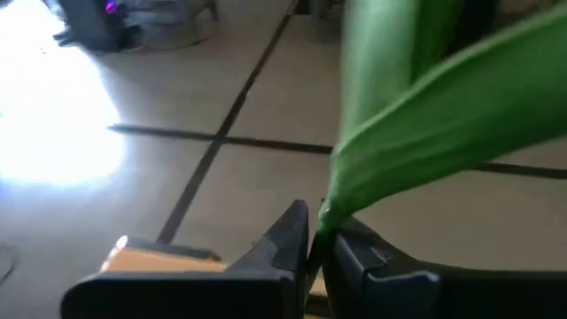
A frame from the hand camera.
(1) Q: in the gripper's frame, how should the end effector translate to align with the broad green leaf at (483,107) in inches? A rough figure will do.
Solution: 1in to the right and 2in up, roughly.
